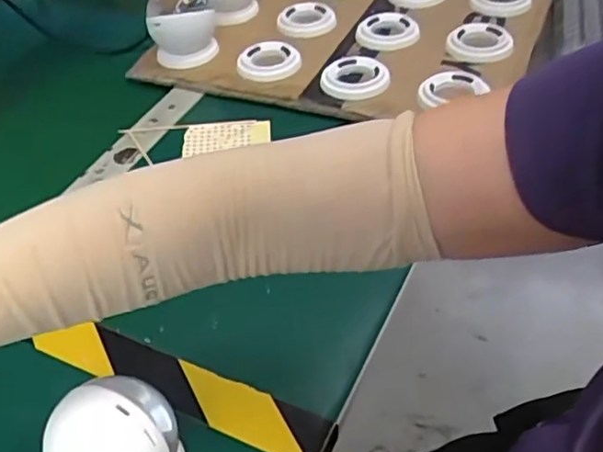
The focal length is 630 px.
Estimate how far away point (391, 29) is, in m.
0.742
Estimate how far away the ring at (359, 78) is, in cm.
68.4
